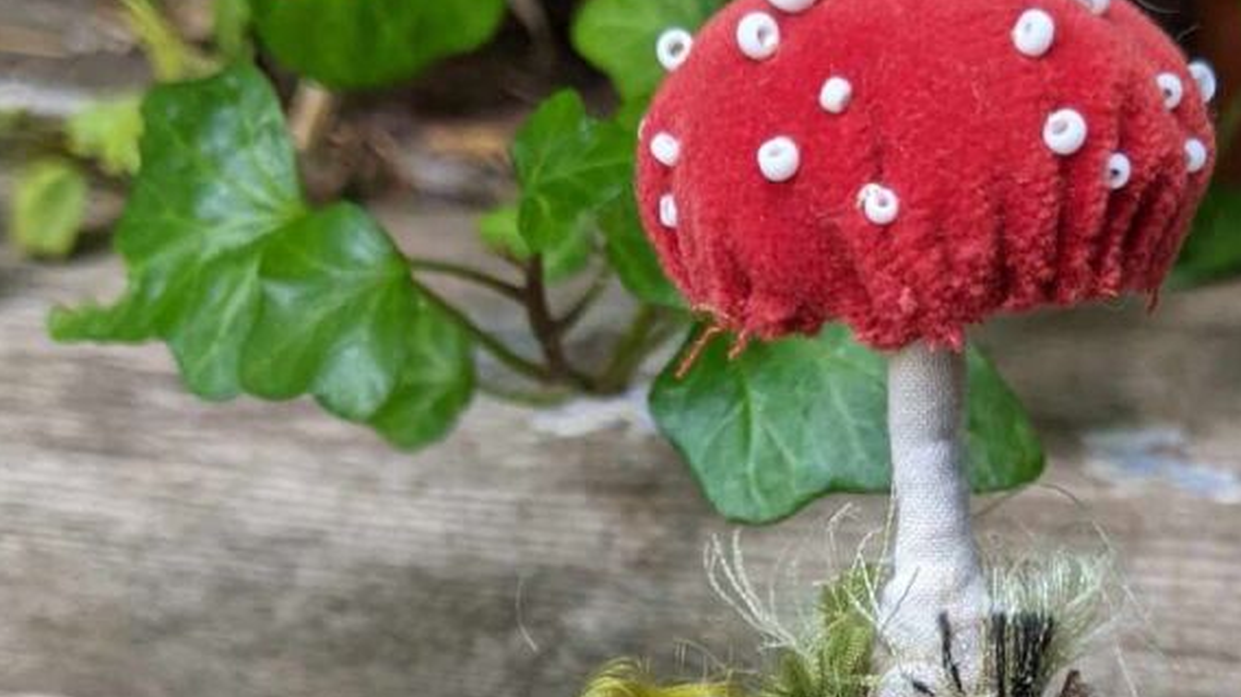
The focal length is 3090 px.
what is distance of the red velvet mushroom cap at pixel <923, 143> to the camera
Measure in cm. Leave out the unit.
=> 26.2
